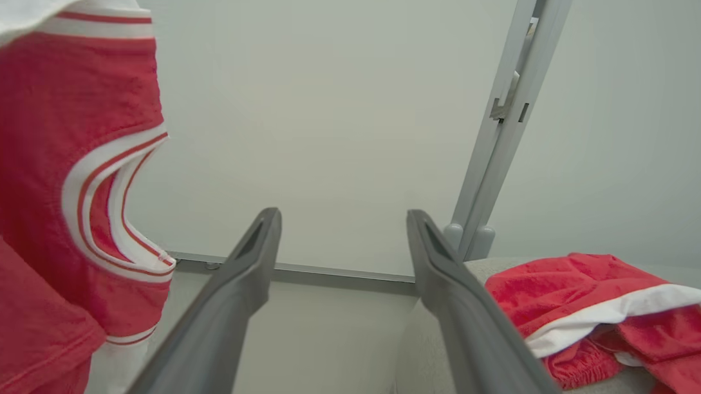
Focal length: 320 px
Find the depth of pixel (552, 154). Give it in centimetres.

~57.0 cm

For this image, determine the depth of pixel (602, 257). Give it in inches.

~12.7 in

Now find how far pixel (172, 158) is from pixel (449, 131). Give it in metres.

~0.508 m

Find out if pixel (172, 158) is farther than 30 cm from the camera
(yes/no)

yes

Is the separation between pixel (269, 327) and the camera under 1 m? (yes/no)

yes

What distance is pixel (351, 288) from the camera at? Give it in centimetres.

~74.0 cm

